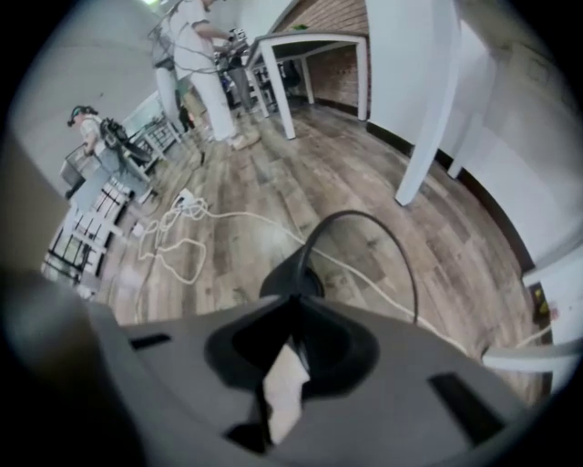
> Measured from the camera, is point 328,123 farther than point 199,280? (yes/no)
yes
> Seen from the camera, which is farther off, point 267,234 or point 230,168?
point 230,168
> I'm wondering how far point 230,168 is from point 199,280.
~81.8 cm
